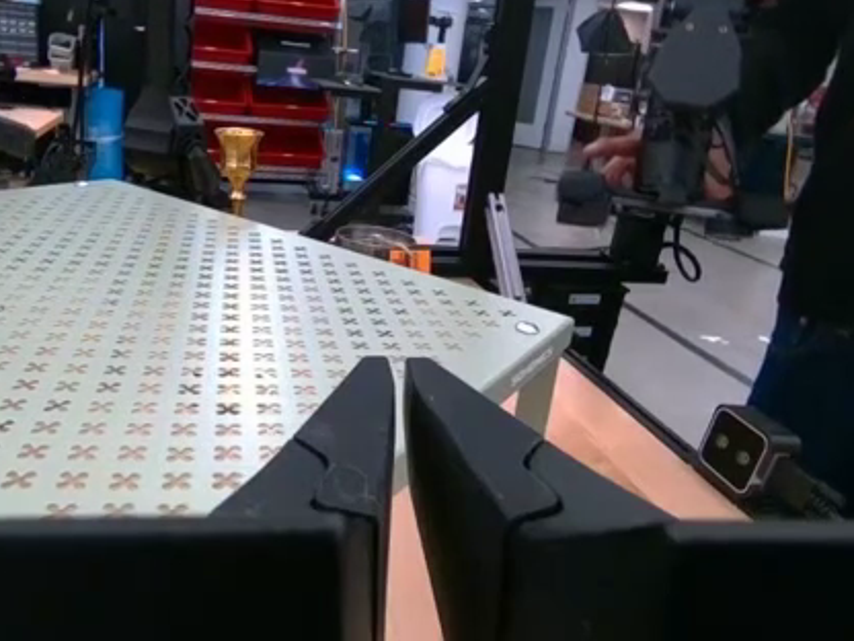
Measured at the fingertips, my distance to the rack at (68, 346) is 14.0 cm.
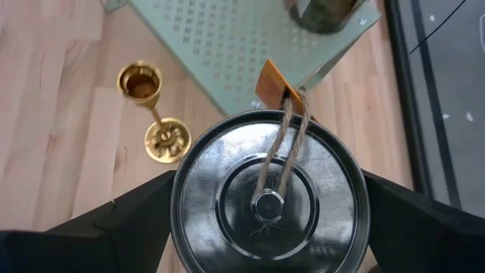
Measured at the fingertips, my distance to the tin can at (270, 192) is 1.6 cm.
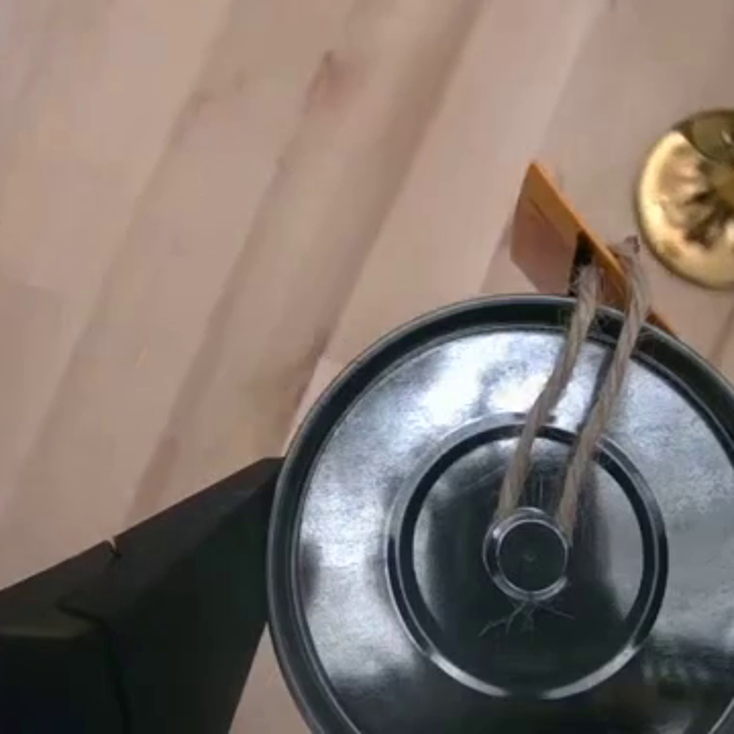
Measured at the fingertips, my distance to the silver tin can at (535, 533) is 1.8 cm.
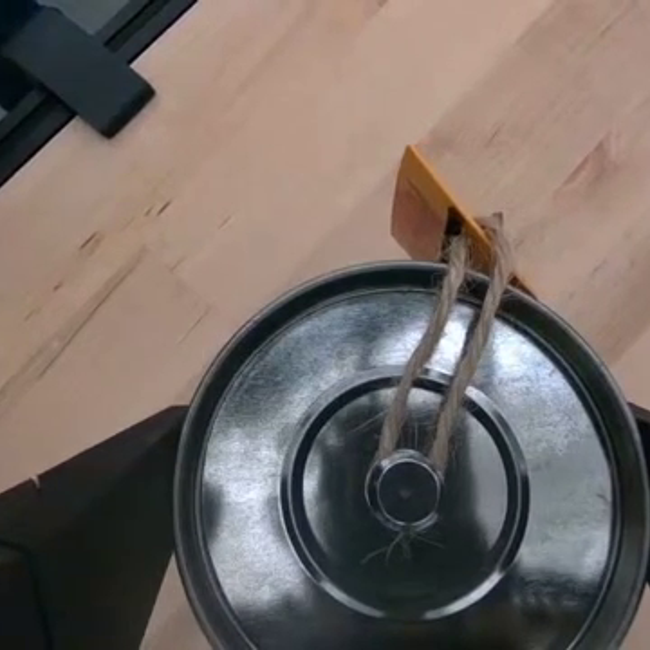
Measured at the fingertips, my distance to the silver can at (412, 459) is 1.8 cm.
